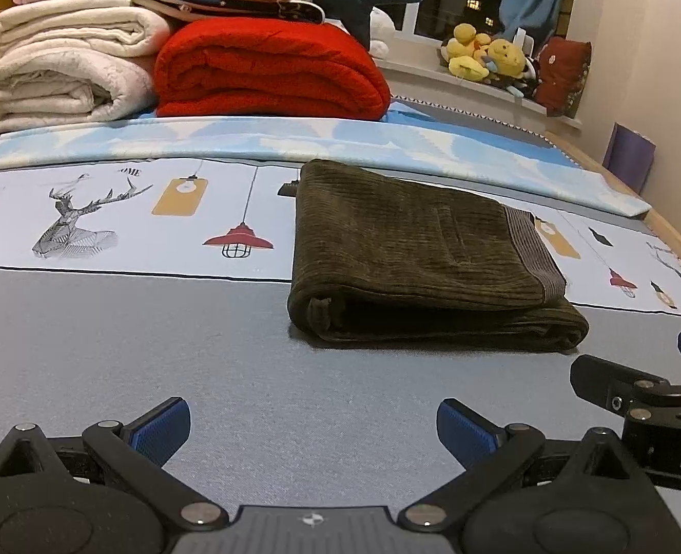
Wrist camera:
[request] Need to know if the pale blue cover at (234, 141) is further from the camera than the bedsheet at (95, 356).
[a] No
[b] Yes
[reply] [b] Yes
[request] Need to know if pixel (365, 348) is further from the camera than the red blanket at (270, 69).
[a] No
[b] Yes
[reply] [a] No
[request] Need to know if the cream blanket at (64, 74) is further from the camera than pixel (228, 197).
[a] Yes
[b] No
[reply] [a] Yes
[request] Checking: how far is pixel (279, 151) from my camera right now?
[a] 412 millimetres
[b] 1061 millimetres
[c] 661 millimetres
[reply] [c] 661 millimetres
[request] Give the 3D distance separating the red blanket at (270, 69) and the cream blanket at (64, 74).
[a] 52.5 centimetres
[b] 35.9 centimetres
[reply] [a] 52.5 centimetres
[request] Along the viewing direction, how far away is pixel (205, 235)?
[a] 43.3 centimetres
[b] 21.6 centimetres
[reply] [a] 43.3 centimetres
